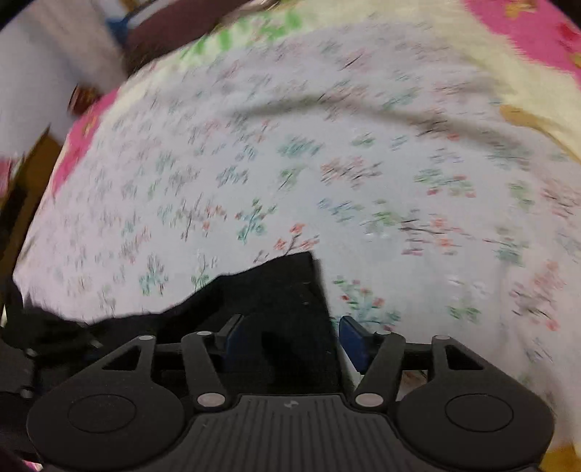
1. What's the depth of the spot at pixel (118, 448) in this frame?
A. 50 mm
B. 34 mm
B
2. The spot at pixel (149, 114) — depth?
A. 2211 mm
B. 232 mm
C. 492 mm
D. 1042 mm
C
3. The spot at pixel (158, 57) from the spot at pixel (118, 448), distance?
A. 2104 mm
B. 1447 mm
A
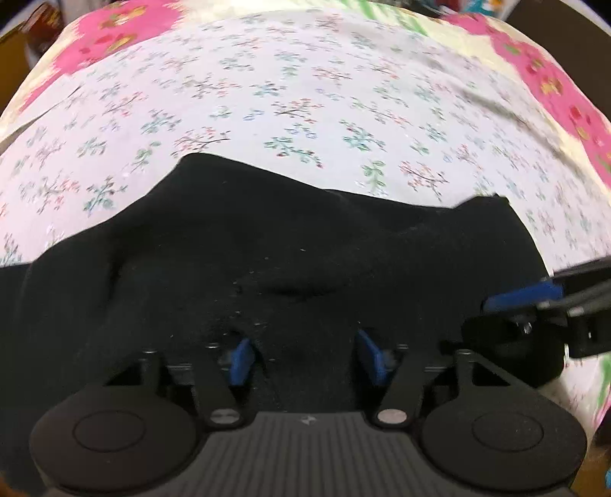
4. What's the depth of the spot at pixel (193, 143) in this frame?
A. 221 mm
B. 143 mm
A
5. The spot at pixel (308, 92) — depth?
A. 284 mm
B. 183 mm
A
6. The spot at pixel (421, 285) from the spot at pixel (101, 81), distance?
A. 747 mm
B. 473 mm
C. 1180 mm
B
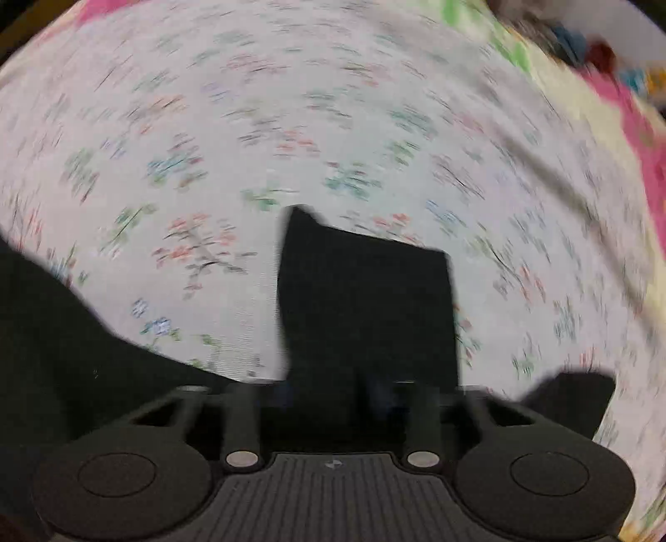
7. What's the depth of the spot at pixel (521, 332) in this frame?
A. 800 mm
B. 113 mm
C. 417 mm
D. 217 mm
D
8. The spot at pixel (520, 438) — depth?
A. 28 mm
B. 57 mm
B
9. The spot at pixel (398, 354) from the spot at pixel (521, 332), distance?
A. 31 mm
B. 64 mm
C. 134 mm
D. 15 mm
C
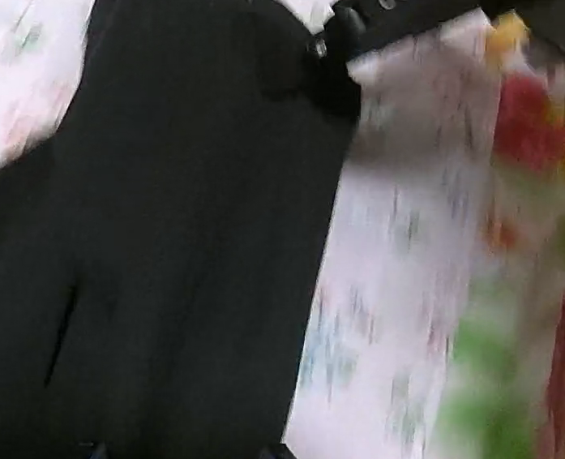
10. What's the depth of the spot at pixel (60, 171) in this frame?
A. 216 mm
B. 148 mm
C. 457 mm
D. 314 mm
A
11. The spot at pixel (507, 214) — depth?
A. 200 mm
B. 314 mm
B
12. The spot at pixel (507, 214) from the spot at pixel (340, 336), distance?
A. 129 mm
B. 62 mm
A
